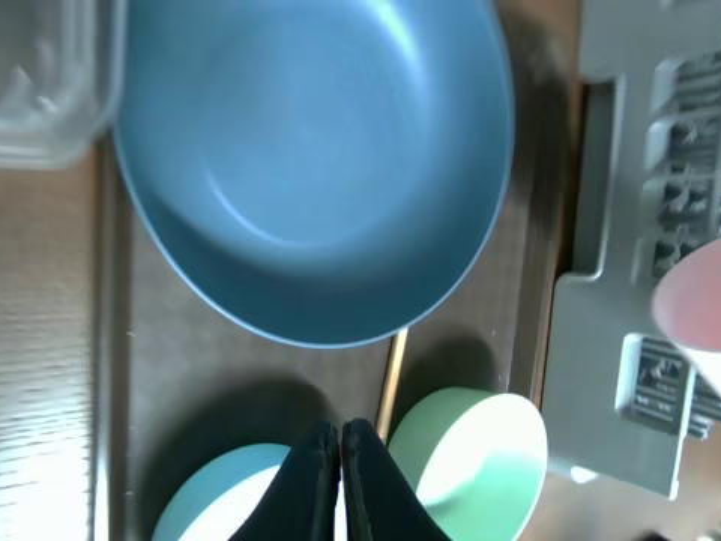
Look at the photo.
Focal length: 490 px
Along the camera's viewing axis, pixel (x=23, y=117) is 180 mm out.
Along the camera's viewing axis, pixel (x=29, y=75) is 180 mm out.
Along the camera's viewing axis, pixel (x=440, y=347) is 332 mm out.
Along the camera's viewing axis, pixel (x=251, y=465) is 223 mm out.
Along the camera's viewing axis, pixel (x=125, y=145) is 165 mm out.
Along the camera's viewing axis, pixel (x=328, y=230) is 264 mm out.
